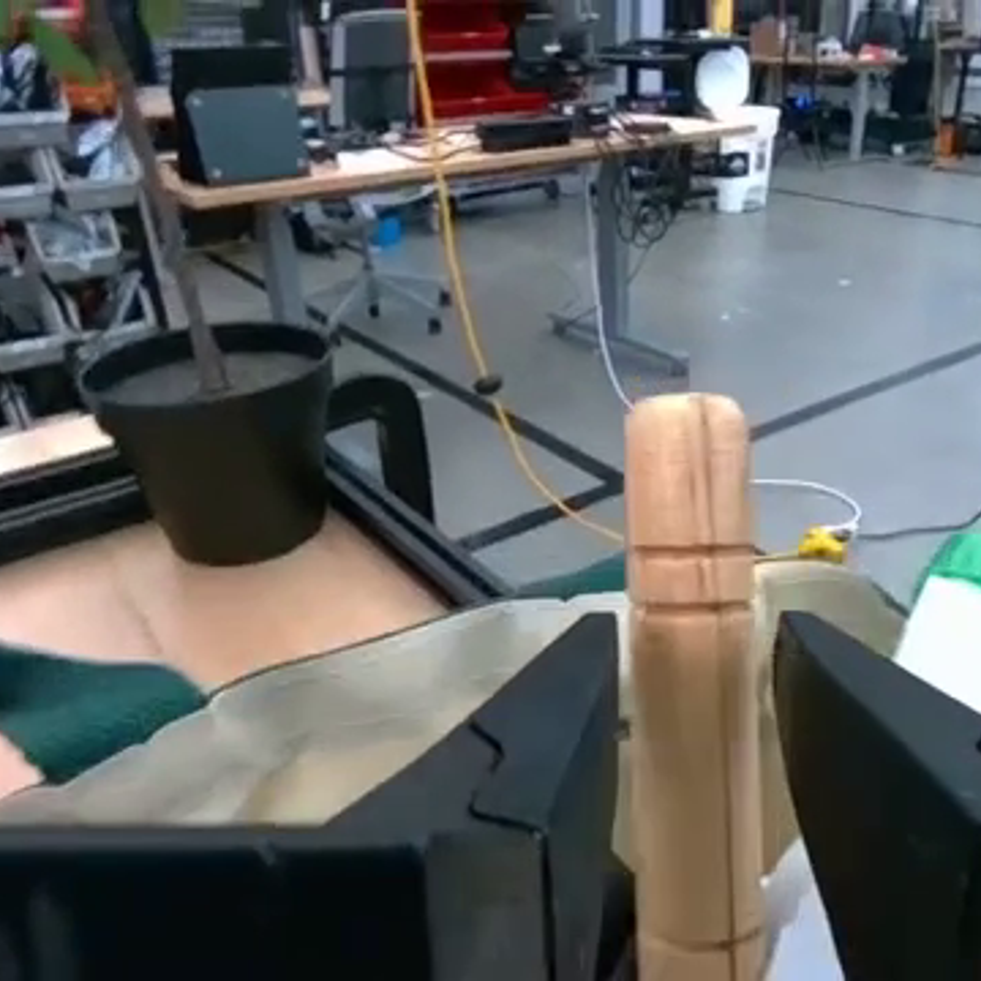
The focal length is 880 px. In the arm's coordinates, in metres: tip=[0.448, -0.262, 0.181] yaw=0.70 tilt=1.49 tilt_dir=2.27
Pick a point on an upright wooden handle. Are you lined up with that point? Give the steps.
Upright wooden handle: pixel (685, 655)
Going straight down, the gripper lands at: (690, 643)
Offset right in the image ~ -0.001 m
Offset up in the image ~ -0.002 m
Image right, in the arm's axes = (cos(yaw), sin(yaw)) = (cos(0.70), sin(0.70)) = (0.765, 0.644)
Image up, in the arm's axes = (-sin(yaw), cos(yaw)) = (-0.644, 0.765)
Move = offset right * image right + offset up * image up = -0.001 * (0.765, 0.644) + (-0.002) * (-0.644, 0.765) = (0.001, -0.002) m
New position = tip + move = (0.448, -0.262) + (0.001, -0.002) = (0.449, -0.264) m
Length of the move = sqrt(0.001**2 + (-0.002)**2) = 0.002 m
Lined up (within 0.02 m)? 0.002 < 0.02, so yes
